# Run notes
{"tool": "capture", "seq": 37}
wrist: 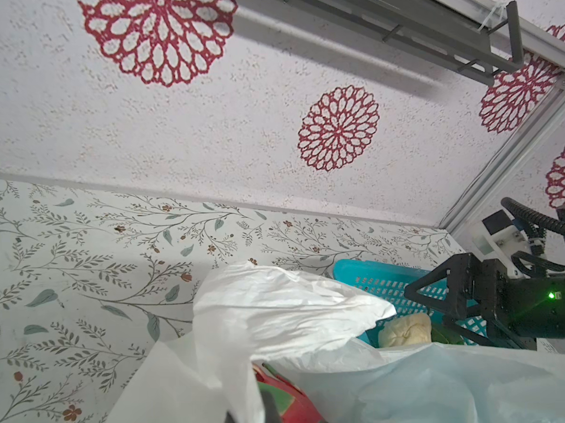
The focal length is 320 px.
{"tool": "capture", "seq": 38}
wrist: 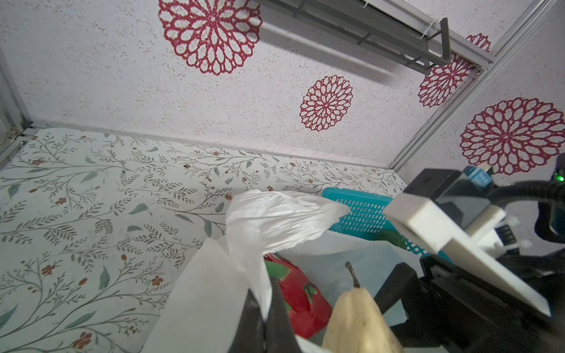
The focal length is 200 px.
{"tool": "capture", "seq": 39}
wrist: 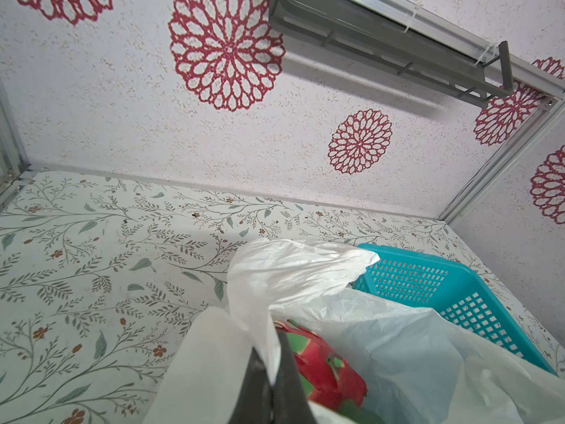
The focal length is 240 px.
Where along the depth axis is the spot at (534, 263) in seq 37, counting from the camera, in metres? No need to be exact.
approx. 0.37 meters
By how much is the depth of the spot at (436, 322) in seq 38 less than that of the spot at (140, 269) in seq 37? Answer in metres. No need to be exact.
0.26 meters
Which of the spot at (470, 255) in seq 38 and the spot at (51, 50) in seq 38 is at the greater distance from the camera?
the spot at (51, 50) in seq 38
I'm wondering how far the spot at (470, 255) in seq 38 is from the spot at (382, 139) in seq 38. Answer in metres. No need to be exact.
approx. 0.75 meters
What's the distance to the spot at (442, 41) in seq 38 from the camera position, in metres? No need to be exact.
approx. 0.47 meters
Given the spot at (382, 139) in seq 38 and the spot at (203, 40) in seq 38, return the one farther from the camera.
the spot at (382, 139) in seq 38
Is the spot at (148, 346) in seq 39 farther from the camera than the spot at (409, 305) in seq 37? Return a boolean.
false
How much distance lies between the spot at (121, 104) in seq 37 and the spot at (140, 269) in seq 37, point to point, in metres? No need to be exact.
approx. 0.25 meters
